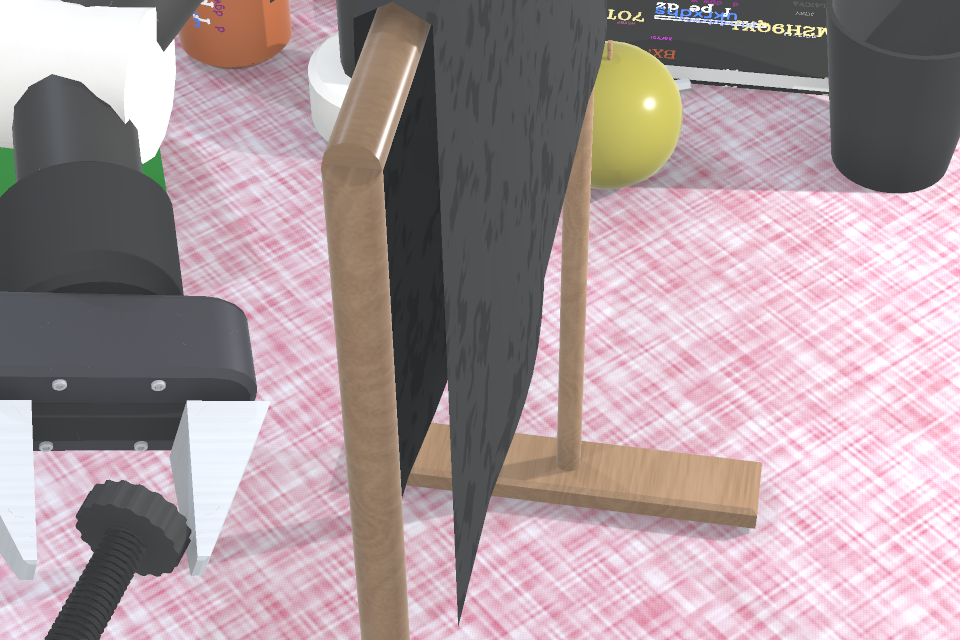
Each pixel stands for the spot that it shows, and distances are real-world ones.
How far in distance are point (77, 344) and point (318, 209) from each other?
0.980 feet

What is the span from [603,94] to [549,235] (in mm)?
393

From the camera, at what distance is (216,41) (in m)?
1.03

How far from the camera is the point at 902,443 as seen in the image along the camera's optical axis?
2.778ft

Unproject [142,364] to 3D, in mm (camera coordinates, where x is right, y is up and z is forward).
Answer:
(-117, -15, 680)

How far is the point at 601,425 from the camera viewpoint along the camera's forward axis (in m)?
0.86

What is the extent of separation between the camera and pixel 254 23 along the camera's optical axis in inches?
40.32

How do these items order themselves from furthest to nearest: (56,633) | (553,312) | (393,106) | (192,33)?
1. (192,33)
2. (553,312)
3. (56,633)
4. (393,106)

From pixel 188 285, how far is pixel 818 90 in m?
0.35

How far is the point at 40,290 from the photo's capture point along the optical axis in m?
0.69

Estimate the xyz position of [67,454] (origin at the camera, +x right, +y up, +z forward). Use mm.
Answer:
(-178, -58, 847)

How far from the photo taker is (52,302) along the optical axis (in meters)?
0.69

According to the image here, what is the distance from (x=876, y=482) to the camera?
0.83 m

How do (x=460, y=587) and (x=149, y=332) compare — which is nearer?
(x=460, y=587)

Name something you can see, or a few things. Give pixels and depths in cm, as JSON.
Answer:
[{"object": "bolt", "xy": [121, 550], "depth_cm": 65.8}]

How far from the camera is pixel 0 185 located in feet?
3.00

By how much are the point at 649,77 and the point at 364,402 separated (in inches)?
23.82

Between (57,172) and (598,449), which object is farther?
(598,449)
